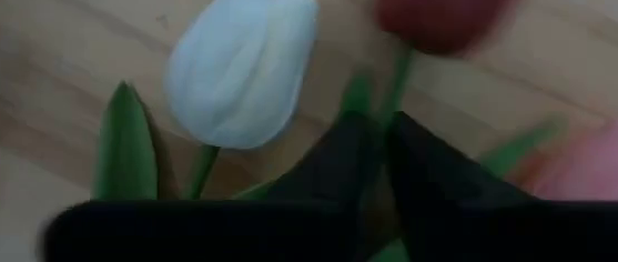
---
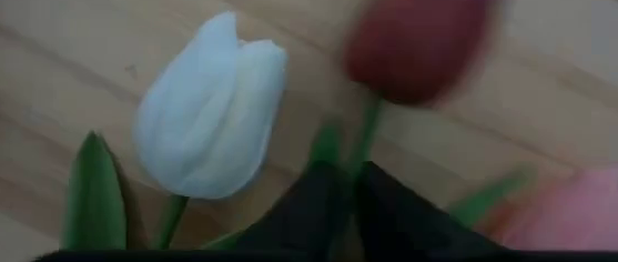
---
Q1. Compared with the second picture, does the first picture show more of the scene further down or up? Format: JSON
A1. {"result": "down"}

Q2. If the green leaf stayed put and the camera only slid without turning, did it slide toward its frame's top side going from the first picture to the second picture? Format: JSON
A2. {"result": "yes"}

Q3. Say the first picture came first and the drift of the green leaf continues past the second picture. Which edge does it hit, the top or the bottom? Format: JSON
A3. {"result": "the bottom"}

